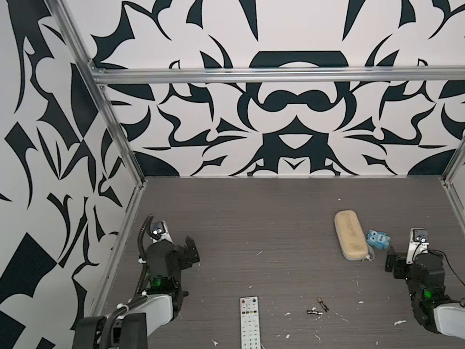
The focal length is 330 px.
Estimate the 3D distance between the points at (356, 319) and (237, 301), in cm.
33.2
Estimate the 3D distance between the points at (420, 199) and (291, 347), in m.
0.720
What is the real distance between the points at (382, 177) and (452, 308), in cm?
71.1
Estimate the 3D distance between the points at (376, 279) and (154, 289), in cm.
61.6
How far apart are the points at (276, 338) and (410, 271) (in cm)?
38.4
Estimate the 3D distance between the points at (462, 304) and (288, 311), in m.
0.435
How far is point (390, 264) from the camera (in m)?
0.866
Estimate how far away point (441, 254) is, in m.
0.783
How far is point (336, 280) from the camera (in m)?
0.964
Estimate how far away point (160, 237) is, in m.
0.773
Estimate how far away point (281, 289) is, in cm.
94.6
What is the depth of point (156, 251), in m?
0.714
